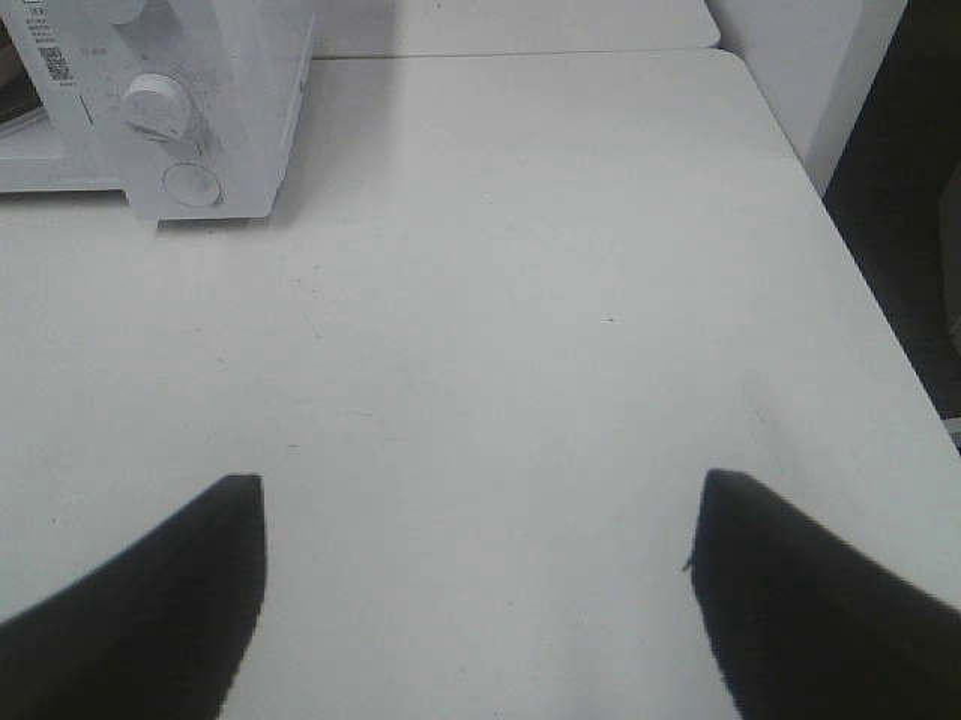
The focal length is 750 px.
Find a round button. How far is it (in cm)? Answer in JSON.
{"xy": [191, 186], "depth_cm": 50.4}
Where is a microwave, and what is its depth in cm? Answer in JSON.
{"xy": [161, 101], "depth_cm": 43.8}
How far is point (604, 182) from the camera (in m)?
0.579
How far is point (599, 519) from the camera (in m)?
0.389
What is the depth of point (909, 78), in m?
2.226
